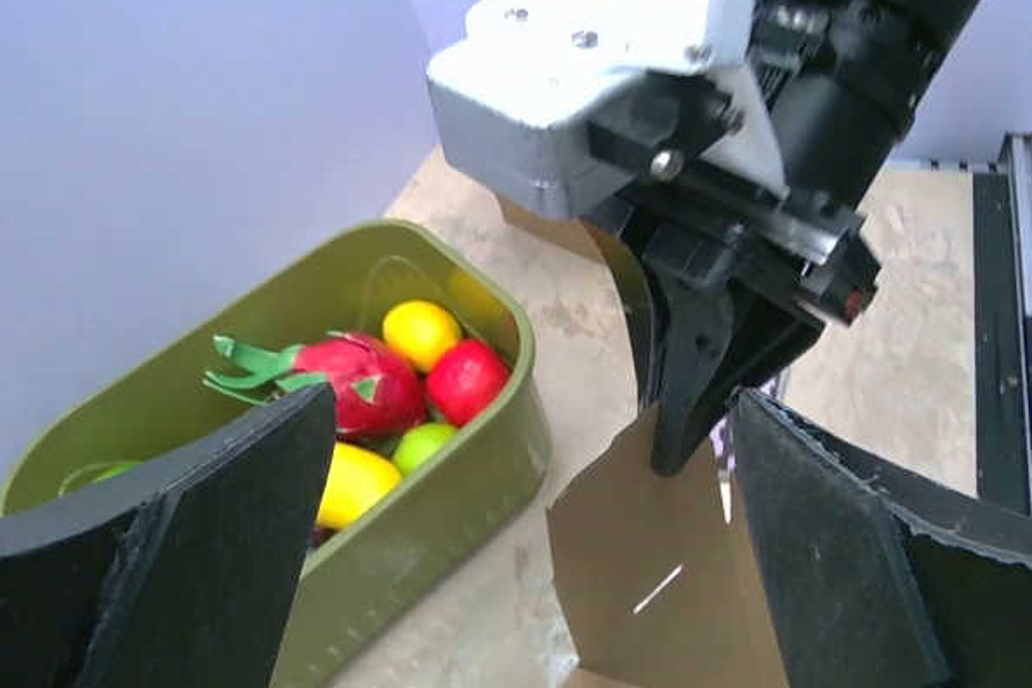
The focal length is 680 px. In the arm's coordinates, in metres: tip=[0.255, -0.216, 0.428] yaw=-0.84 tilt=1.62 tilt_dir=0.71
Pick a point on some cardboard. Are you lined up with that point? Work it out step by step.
Cardboard: pixel (654, 565)
Where the gripper would land if lowered vertically: (653, 663)
Error right in the picture ≈ 0.009 m
Error up in the picture ≈ 0.025 m
Picture right, in the arm's axes = (cos(yaw), sin(yaw)) = (cos(-0.84), sin(-0.84)) = (0.667, -0.745)
Picture up, in the arm's axes = (-sin(yaw), cos(yaw)) = (0.745, 0.667)
Move = error right · picture right + error up · picture up = 0.009 · (0.667, -0.745) + 0.025 · (0.745, 0.667) = (0.025, 0.010) m
New position = tip + move = (0.255, -0.216) + (0.025, 0.010) = (0.280, -0.206) m
Distance to move = √(0.025² + 0.010²) = 0.027 m
Lined up (within 0.02 m)? 0.027 ≥ 0.02, so no
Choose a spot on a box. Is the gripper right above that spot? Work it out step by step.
Box: pixel (372, 570)
Where the gripper would land if lowered vertically: (653, 663)
Error right in the picture ≈ -0.197 m
Error up in the picture ≈ 0.102 m
Picture right, in the arm's axes = (cos(yaw), sin(yaw)) = (cos(-0.84), sin(-0.84)) = (0.667, -0.745)
Picture up, in the arm's axes = (-sin(yaw), cos(yaw)) = (0.745, 0.667)
Move = error right · picture right + error up · picture up = -0.197 · (0.667, -0.745) + 0.102 · (0.745, 0.667) = (-0.055, 0.215) m
New position = tip + move = (0.255, -0.216) + (-0.055, 0.215) = (0.200, -0.001) m
Distance to move = √((-0.055)² + 0.215²) = 0.222 m
Lined up (within 0.02 m)? 0.222 ≥ 0.02, so no
